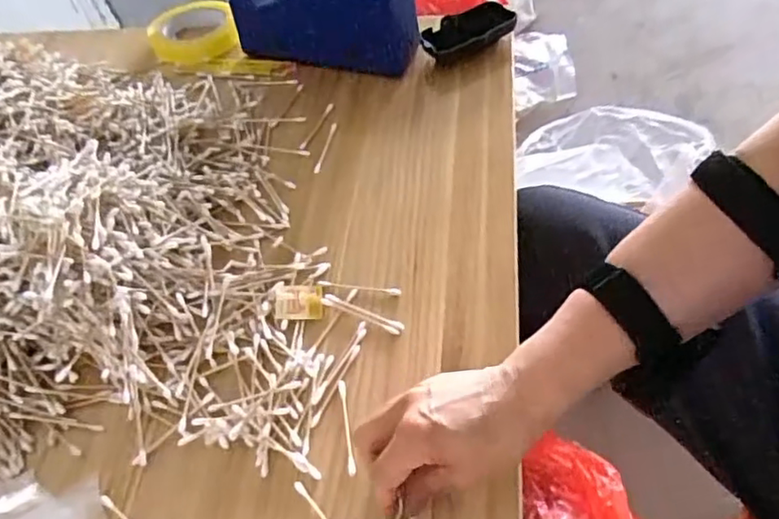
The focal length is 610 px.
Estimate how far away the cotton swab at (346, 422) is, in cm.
46.4
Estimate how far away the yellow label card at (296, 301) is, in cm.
53.1
